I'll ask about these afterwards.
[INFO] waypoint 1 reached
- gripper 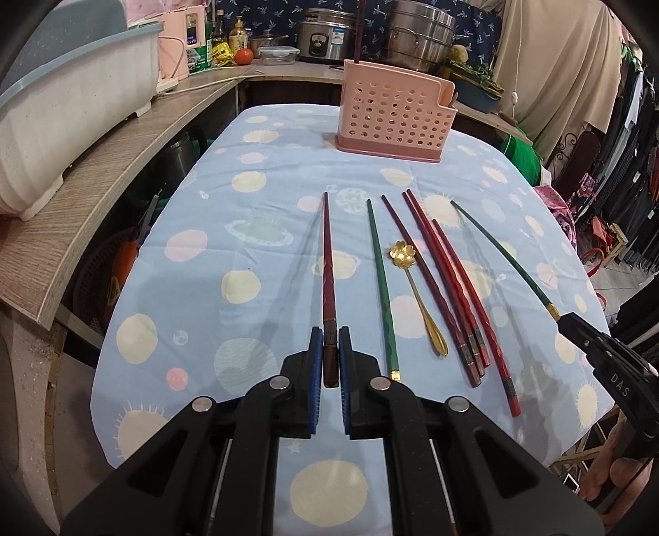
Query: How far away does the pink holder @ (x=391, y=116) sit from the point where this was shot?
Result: Looking through the camera, the pink holder @ (x=391, y=116) is about 32.3 cm away.
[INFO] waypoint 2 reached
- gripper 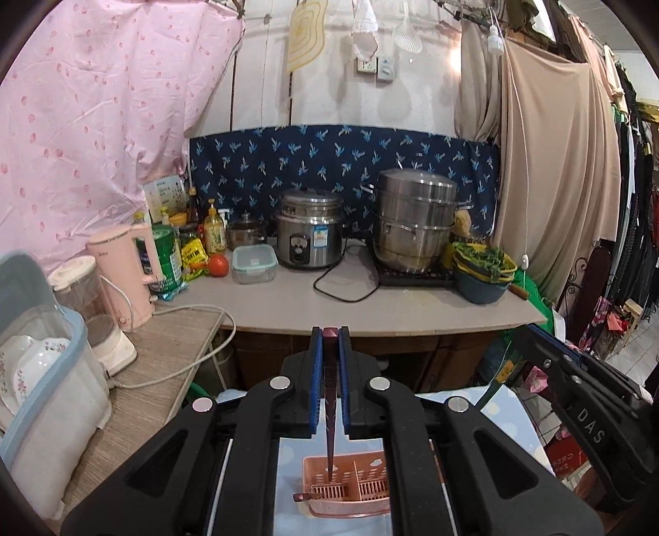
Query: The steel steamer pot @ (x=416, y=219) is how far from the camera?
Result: The distance from the camera to the steel steamer pot @ (x=416, y=219) is 73.0 cm.
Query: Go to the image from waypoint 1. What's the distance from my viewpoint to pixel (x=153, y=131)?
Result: The picture puts pixel (x=153, y=131) at a depth of 26.1 cm.
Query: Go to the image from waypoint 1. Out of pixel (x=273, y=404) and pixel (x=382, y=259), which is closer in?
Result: Pixel (x=273, y=404) and pixel (x=382, y=259) differ in depth, and the closer of them is pixel (x=273, y=404).
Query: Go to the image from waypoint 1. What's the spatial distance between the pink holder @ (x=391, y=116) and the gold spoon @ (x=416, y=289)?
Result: Straight-line distance, the pink holder @ (x=391, y=116) to the gold spoon @ (x=416, y=289): 26.4 cm.
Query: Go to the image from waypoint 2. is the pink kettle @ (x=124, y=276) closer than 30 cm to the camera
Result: no
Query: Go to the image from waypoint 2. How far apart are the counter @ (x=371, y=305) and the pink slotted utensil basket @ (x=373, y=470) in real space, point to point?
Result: The vector from the counter @ (x=371, y=305) to the pink slotted utensil basket @ (x=373, y=470) has a length of 49.7 cm.
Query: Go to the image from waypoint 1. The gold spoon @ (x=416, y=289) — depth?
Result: The z-distance from the camera to the gold spoon @ (x=416, y=289) is 23.0 cm.
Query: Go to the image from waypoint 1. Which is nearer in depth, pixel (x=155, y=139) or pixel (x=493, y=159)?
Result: Checking pixel (x=155, y=139) against pixel (x=493, y=159), the one with less depth is pixel (x=155, y=139).
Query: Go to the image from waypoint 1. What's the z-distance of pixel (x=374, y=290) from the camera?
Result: Measured from the camera, pixel (x=374, y=290) is 22.4 cm away.
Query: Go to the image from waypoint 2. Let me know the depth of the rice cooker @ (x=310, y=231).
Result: From the look of it, the rice cooker @ (x=310, y=231) is 82.7 cm from the camera.
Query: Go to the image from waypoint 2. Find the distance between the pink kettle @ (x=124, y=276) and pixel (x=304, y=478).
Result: The Euclidean distance from the pink kettle @ (x=124, y=276) to pixel (x=304, y=478) measures 56.4 cm.
